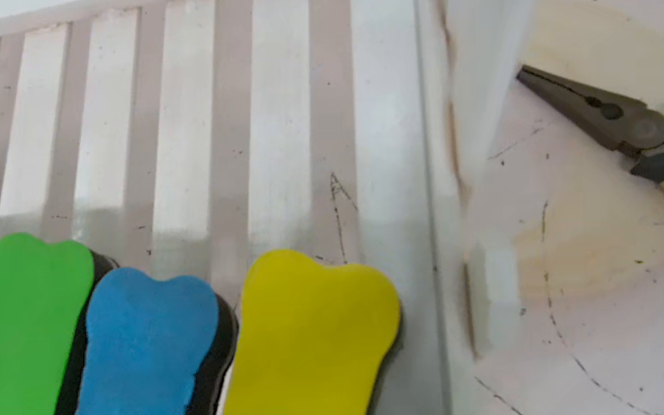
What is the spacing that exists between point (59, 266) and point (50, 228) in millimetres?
38

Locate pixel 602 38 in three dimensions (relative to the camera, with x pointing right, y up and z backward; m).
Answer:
(0.130, 0.077, -0.318)

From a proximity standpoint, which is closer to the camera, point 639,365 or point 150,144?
point 150,144

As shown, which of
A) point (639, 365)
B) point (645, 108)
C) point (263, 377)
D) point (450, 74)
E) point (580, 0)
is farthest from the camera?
point (580, 0)

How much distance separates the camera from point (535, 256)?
0.286 metres

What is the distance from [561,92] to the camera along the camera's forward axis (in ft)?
0.990

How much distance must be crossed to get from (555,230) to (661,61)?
93 mm

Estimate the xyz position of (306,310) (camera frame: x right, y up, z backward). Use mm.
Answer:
(-7, -24, -137)

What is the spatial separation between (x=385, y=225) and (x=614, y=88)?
0.198 m

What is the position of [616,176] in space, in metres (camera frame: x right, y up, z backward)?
(0.129, 0.012, -0.294)

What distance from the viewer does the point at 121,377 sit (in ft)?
0.446

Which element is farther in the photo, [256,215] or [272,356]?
[256,215]

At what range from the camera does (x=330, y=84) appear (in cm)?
18.5

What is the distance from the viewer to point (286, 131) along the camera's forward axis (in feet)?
0.573

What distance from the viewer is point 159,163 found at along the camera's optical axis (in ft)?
0.581

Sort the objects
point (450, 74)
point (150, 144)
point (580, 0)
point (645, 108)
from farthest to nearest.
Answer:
point (580, 0) → point (645, 108) → point (150, 144) → point (450, 74)

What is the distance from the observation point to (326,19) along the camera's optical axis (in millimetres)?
190

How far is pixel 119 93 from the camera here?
18.7 centimetres

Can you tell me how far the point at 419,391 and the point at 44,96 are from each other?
15.6cm

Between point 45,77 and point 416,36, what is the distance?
13.0 centimetres

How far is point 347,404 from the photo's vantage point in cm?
12.8

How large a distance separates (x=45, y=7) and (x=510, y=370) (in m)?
0.242

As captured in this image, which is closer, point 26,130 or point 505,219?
point 26,130
